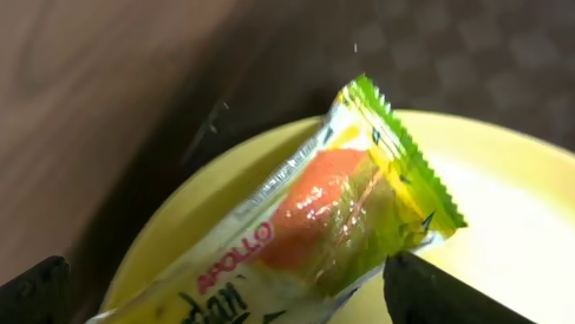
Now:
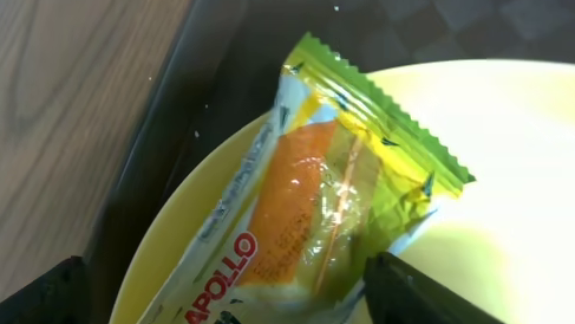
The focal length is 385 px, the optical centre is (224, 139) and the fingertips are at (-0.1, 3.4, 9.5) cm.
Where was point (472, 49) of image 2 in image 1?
[458, 107]
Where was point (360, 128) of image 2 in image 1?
[384, 162]
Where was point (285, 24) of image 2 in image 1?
[311, 49]
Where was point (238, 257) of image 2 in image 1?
[254, 241]
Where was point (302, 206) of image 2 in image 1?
[320, 212]
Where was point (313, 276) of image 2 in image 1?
[313, 271]
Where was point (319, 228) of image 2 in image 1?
[329, 234]
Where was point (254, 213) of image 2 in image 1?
[279, 208]
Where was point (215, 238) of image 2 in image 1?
[245, 219]
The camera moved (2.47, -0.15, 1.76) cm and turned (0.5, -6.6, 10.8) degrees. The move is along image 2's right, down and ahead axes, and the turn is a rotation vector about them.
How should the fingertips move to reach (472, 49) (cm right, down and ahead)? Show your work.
In image 1: (458, 107)
Lens distortion: small
With the camera's turn undone = (458, 107) rotated by (-0.5, 6.6, -10.8) degrees = (512, 57)
Disparity in x = 512 - 472 = 40 px
Pixels from centre = 512 - 224 = 288 px
Depth = (focal length × move right - pixels from centre × move ahead) / disparity = (385 × 2.47 - 288 × 1.76) / 40 = (950.95 - 506.88) / 40 = 444.07 / 40 = 11.1 cm
Right of the camera = (x - centre x) × depth / focal length = (472 - 224) × 11.1 / 385 = 7.2 cm
Down from the camera = (y - centre y) × depth / focal length = (49 - 139) × 11.1 / 385 = -2.6 cm
Offset = (right, down, depth) - fingertips = (7.2, -2.6, 11.1) - (-0.1, 3.4, 9.5) = (7.3, -6.0, 1.6) cm
Between the fingers? no
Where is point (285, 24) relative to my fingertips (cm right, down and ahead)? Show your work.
In image 1: (311, 49)
Lens distortion: small
With the camera's turn undone = (311, 49) rotated by (-0.5, 6.6, -10.8) degrees = (340, 30)
Disparity in x = 340 - 285 = 55 px
Pixels from centre = 340 - 224 = 116 px
Depth = (focal length × move right - pixels from centre × move ahead) / disparity = (385 × 2.47 - 116 × 1.76) / 55 = (950.95 - 204.16) / 55 = 746.79 / 55 = 13.6 cm
Right of the camera = (x - centre x) × depth / focal length = (285 - 224) × 13.6 / 385 = 2.2 cm
Down from the camera = (y - centre y) × depth / focal length = (24 - 139) × 13.6 / 385 = -4.1 cm
Offset = (right, down, depth) - fingertips = (2.2, -4.1, 13.6) - (-0.1, 3.4, 9.5) = (2.3, -7.5, 4.1) cm
Between the fingers? no
